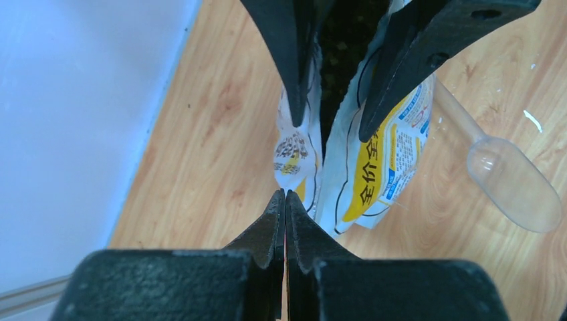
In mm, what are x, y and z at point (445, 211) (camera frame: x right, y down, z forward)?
(215, 66, 394)

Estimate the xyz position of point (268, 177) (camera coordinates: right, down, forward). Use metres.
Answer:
(-0.034, 0.024, 0.493)

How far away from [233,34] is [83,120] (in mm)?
306

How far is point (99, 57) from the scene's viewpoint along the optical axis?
47.9 cm

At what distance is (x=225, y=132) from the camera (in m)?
0.531

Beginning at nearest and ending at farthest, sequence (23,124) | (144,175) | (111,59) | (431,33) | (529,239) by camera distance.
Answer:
(431,33) < (529,239) < (23,124) < (111,59) < (144,175)

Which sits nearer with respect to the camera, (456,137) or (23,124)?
(456,137)

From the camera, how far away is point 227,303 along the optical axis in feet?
0.101

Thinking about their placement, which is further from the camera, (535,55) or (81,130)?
(81,130)

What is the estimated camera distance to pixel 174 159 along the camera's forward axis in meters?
0.570

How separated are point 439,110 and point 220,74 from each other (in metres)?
0.380

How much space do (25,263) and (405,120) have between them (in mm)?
657

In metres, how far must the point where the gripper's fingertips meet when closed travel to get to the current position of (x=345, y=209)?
0.075

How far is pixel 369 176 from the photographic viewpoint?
219mm

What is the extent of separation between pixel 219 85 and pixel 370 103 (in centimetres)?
43.7

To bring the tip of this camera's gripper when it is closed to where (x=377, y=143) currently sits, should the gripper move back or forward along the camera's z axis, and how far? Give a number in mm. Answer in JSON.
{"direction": "forward", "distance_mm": 74}

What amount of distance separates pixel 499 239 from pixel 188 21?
0.662 metres

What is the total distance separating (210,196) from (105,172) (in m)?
0.227

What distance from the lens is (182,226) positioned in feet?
1.807

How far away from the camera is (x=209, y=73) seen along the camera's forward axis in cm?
55.5

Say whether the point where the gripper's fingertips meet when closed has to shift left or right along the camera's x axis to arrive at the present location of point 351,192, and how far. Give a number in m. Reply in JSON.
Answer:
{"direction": "right", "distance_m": 0.047}

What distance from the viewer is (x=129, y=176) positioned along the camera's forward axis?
61.0 cm

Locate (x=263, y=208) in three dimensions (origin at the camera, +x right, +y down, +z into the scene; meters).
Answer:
(-0.042, 0.076, 0.492)

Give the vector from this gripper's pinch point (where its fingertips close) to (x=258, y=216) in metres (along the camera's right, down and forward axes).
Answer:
(-0.050, 0.073, 0.346)

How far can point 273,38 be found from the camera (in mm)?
119

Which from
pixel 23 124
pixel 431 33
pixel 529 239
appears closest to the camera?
pixel 431 33

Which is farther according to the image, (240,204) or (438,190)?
(240,204)
